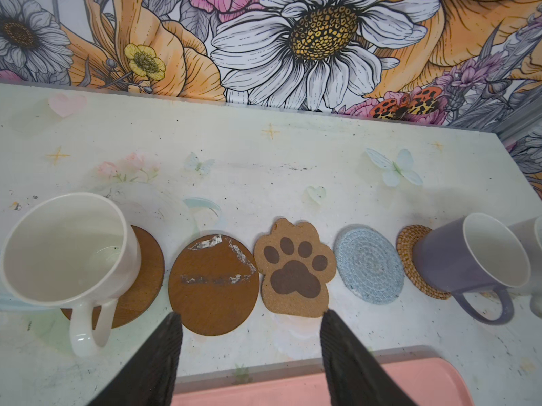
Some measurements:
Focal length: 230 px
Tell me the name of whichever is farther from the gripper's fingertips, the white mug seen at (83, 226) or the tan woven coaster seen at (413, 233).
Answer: the tan woven coaster
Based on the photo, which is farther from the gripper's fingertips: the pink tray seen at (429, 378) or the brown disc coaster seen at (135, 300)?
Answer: the pink tray
